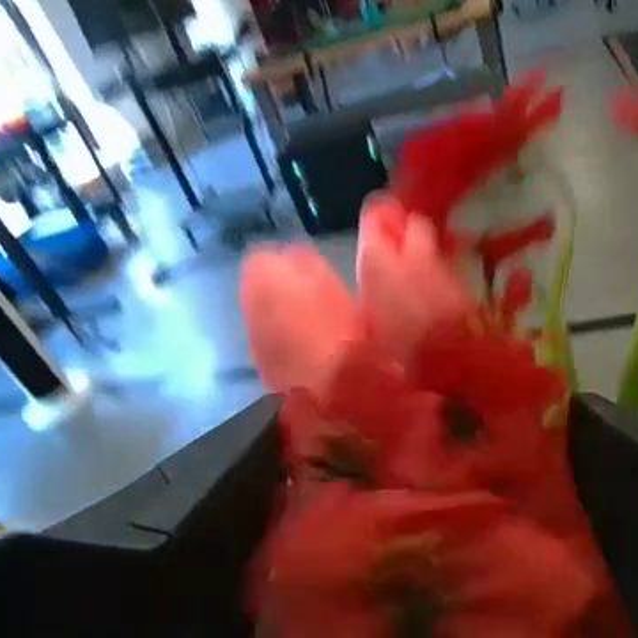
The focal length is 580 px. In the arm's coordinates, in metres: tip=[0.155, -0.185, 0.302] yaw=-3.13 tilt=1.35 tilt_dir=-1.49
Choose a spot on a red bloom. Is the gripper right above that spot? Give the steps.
Red bloom: pixel (420, 445)
Going straight down, the gripper lands at: (443, 419)
Gap right in the picture ≈ -0.002 m
Gap up in the picture ≈ -0.016 m
Picture right, in the arm's axes = (cos(yaw), sin(yaw)) = (cos(-3.13), sin(-3.13)) = (-1.000, -0.012)
Picture up, in the arm's axes = (-sin(yaw), cos(yaw)) = (0.012, -1.000)
Move = gap right * picture right + gap up * picture up = -0.002 * (-1.000, -0.012) + (-0.016) * (0.012, -1.000) = (0.002, 0.016) m
New position = tip + move = (0.155, -0.185) + (0.002, 0.016) = (0.157, -0.169) m
Length of the move = sqrt(0.002^2 + 0.016^2) = 0.016 m
Lined up (within 0.02 m)? 0.016 < 0.02, so yes
